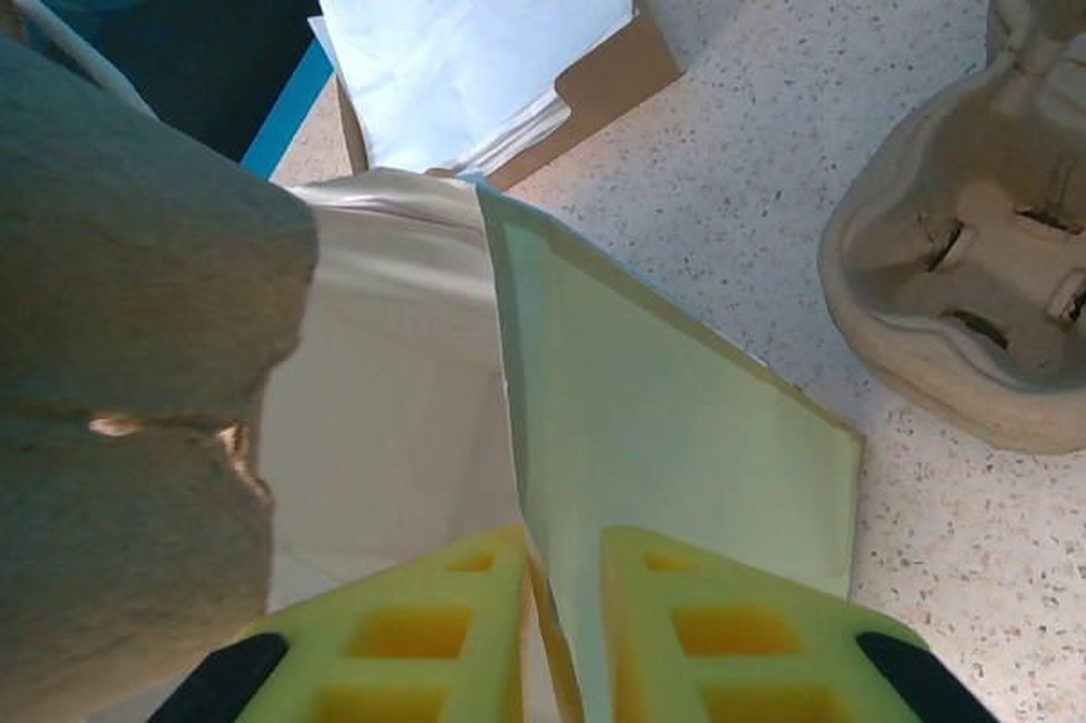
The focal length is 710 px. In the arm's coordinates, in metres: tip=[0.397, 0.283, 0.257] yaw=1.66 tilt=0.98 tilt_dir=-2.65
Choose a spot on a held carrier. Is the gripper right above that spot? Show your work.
Held carrier: at (102, 380)
Spot straight below the gripper: (866, 588)
Gap right in the image ~ -0.017 m
Gap up in the image ~ 0.013 m
Image right, in the arm's axes = (cos(yaw), sin(yaw)) = (cos(1.66), sin(1.66)) = (-0.089, 0.996)
Image up, in the arm's axes = (-sin(yaw), cos(yaw)) = (-0.996, -0.089)
Move = gap right * image right + gap up * image up = -0.017 * (-0.089, 0.996) + 0.013 * (-0.996, -0.089) = (-0.011, -0.018) m
Goal = tip + move = (0.397, 0.283) + (-0.011, -0.018) = (0.386, 0.265) m
Distance to move = sqrt((-0.011)**2 + (-0.018)**2) = 0.021 m
Lined up (within 0.02 m)? 0.021 >= 0.02, so no
